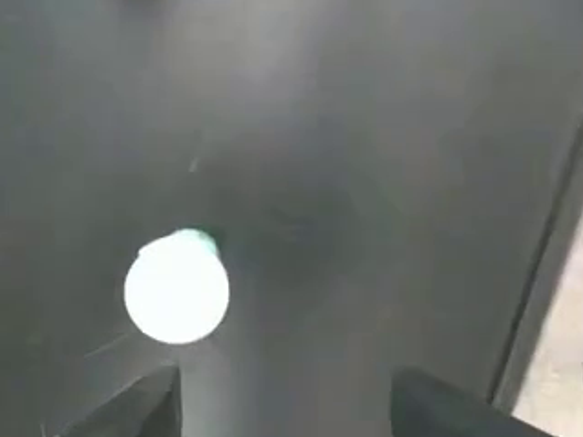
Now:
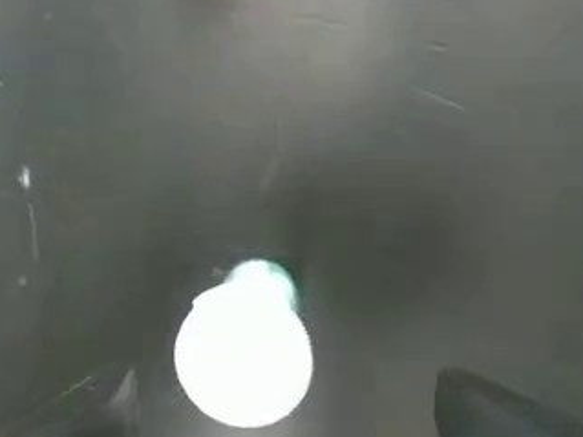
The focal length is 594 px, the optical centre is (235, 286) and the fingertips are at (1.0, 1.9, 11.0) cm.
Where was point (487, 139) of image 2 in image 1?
[372, 137]
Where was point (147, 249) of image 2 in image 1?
[92, 220]
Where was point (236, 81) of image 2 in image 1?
[170, 78]
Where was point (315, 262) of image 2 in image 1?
[234, 235]
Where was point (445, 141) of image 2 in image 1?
[340, 137]
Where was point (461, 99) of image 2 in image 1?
[354, 97]
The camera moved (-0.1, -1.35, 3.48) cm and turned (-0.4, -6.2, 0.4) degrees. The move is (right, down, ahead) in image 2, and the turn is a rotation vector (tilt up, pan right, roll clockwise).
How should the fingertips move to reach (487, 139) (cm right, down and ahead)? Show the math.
Same point in image 1: (372, 137)
Lens distortion: small
Without the rotation = (372, 137) rotated by (0.4, 6.2, -0.4) degrees = (441, 127)
Shift in x = 441 - 487 = -46 px
Pixels from centre = 441 - 235 = 206 px
Depth = (focal length × move right - pixels from centre × move ahead) / shift = (594 × (-0.1) - 206 × 3.48) / (-46) = (-59.4 - 716.88) / (-46) = -776.28 / (-46) = 16.9 cm
Right of the camera = (x - centre x) × depth / focal length = (487 - 235) × 16.9 / 594 = 7.2 cm
Down from the camera = (y - centre y) × depth / focal length = (139 - 286) × 16.9 / 594 = -4.2 cm
From the fingertips = (right, down, depth) - fingertips = (7.2, -4.2, 16.9) - (1.0, 1.9, 11.0) = (6.2, -6.1, 5.9) cm
Would the fingertips close on that exact spot? no
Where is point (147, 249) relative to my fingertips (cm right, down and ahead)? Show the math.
Same point in image 1: (92, 220)
Lens distortion: small
Without the rotation = (92, 220) rotated by (0.4, 6.2, -0.4) degrees = (158, 218)
Shift in y = 218 - 249 = -31 px
Pixels from centre = 218 - 286 = -68 px
Depth = (focal length × move down - pixels from centre × move ahead) / shift = (594 × (-1.35) - (-68) × 3.48) / (-31) = (-801.9 - (-236.64)) / (-31) = -565.26 / (-31) = 18.2 cm
Right of the camera = (x - centre x) × depth / focal length = (147 - 235) × 18.2 / 594 = -2.7 cm
Down from the camera = (y - centre y) × depth / focal length = (249 - 286) × 18.2 / 594 = -1.1 cm
From the fingertips = (right, down, depth) - fingertips = (-2.7, -1.1, 18.2) - (1.0, 1.9, 11.0) = (-3.7, -3.0, 7.2) cm
Would the fingertips close on that exact spot? no
